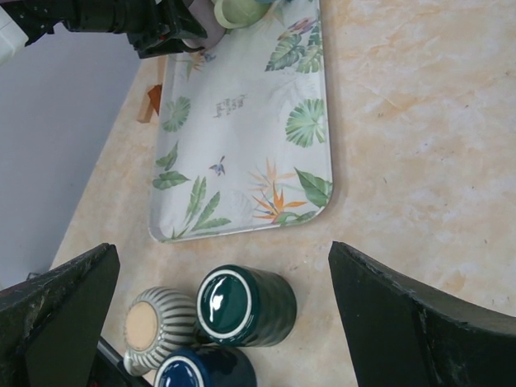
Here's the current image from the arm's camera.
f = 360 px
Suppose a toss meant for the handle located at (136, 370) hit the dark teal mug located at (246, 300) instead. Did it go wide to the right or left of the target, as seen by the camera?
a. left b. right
b. right
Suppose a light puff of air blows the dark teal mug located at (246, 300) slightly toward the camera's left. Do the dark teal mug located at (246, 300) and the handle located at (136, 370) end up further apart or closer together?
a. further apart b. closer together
b. closer together
